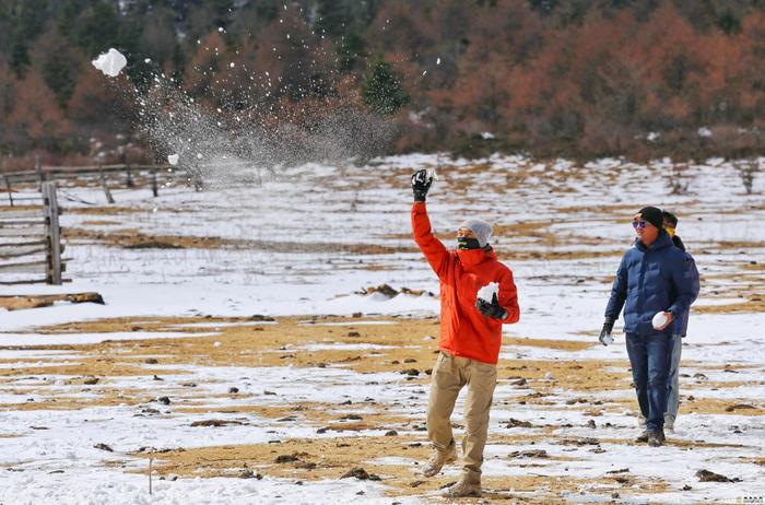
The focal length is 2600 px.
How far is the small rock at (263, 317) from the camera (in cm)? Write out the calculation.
Opposite edges: (248, 318), (274, 318)
Real size ≈ 39.5 cm
Size in the image = 274 - 248 = 26 px
Depth = focal length * real size / size in the image = 2600 * 39.5 / 26 = 3950.0 cm
